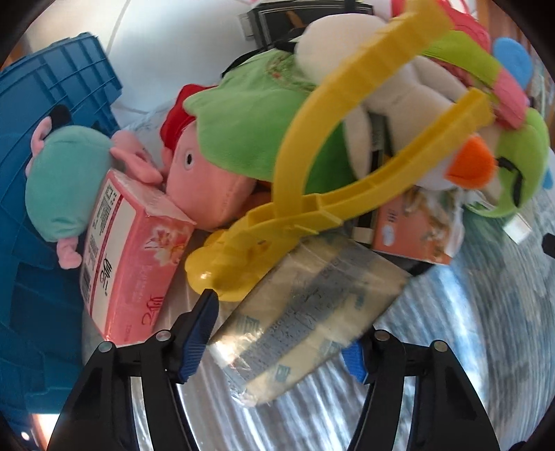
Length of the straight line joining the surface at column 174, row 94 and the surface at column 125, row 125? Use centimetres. Just about 19.3 cm.
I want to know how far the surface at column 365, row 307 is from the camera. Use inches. Around 3.0 in.
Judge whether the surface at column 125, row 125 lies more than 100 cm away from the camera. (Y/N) N.
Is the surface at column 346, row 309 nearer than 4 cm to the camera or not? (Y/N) N.
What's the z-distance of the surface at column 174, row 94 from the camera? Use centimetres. Looks like 44.8 cm.
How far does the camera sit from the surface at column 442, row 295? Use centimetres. 12.6 cm.
